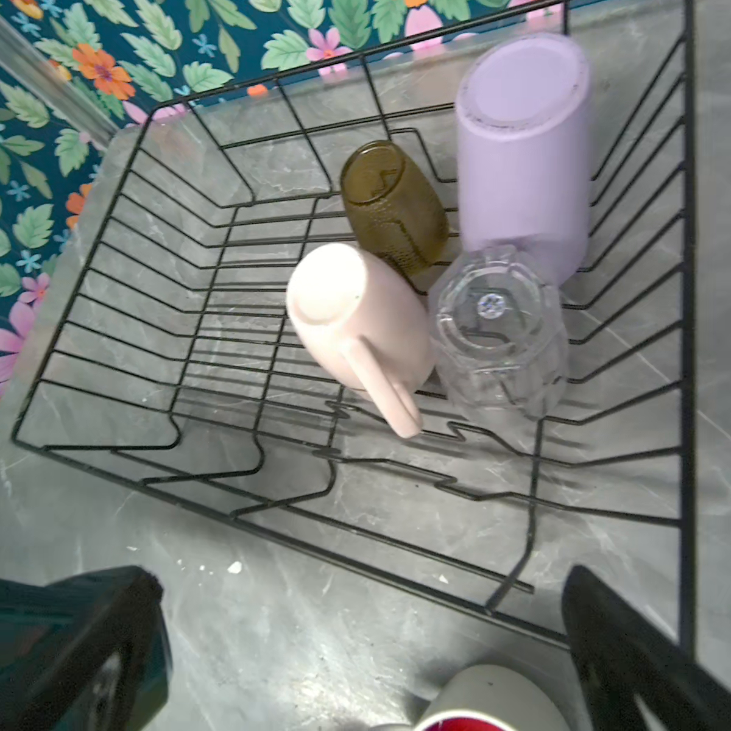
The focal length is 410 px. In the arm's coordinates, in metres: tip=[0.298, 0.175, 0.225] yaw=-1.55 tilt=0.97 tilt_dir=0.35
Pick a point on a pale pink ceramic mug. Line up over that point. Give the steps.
Pale pink ceramic mug: at (356, 313)
Spot straight below the gripper: (489, 563)
Gap right in the picture ~ -0.033 m
Gap up in the picture ~ 0.118 m
Picture right, in the arm's axes = (cos(yaw), sin(yaw)) = (cos(-1.55), sin(-1.55)) = (0.021, -1.000)
Picture up, in the arm's axes = (-sin(yaw), cos(yaw)) = (1.000, 0.021)
Move = gap right * picture right + gap up * picture up = -0.033 * (0.021, -1.000) + 0.118 * (1.000, 0.021) = (0.117, 0.035) m
Target = tip + move = (0.298, 0.175) + (0.117, 0.035) = (0.415, 0.210) m
Distance to move = sqrt(0.117**2 + 0.035**2) = 0.122 m
Lined up before the move (within 0.02 m)? 0.122 >= 0.02, so no
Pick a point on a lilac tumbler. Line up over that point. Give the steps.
Lilac tumbler: at (523, 95)
Spot straight below the gripper: (489, 563)
Gap right in the picture ~ 0.066 m
Gap up in the picture ~ 0.187 m
Picture right, in the arm's axes = (cos(yaw), sin(yaw)) = (cos(-1.55), sin(-1.55)) = (0.021, -1.000)
Picture up, in the arm's axes = (-sin(yaw), cos(yaw)) = (1.000, 0.021)
Move = gap right * picture right + gap up * picture up = 0.066 * (0.021, -1.000) + 0.187 * (1.000, 0.021) = (0.188, -0.062) m
Target = tip + move = (0.298, 0.175) + (0.188, -0.062) = (0.486, 0.113) m
Distance to move = sqrt(0.188**2 + (-0.062)**2) = 0.198 m
Lined up before the move (within 0.02 m)? 0.198 >= 0.02, so no
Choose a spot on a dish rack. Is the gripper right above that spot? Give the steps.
Dish rack: at (211, 417)
Spot straight below the gripper: (489, 563)
Gap right in the picture ~ -0.251 m
Gap up in the picture ~ 0.124 m
Picture right, in the arm's axes = (cos(yaw), sin(yaw)) = (cos(-1.55), sin(-1.55)) = (0.021, -1.000)
Picture up, in the arm's axes = (-sin(yaw), cos(yaw)) = (1.000, 0.021)
Move = gap right * picture right + gap up * picture up = -0.251 * (0.021, -1.000) + 0.124 * (1.000, 0.021) = (0.119, 0.254) m
Target = tip + move = (0.298, 0.175) + (0.119, 0.254) = (0.417, 0.429) m
Distance to move = sqrt(0.119**2 + 0.254**2) = 0.280 m
Lined up (within 0.02 m)? 0.280 >= 0.02, so no
